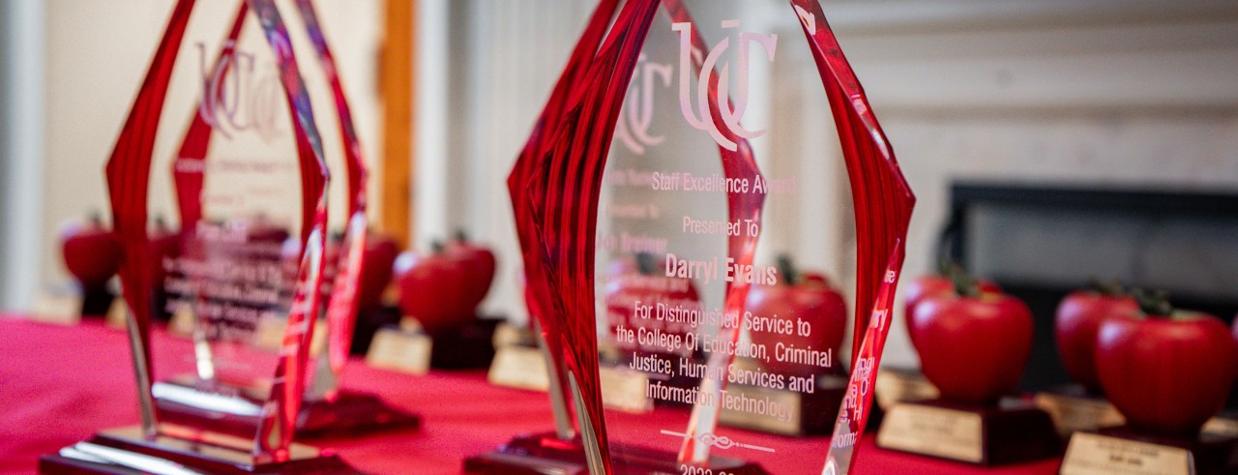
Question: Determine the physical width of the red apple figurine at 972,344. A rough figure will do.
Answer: 3 inches.

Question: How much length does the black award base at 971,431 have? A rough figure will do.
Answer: 4 inches.

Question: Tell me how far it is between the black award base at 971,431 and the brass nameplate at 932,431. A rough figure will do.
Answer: 1 inch.

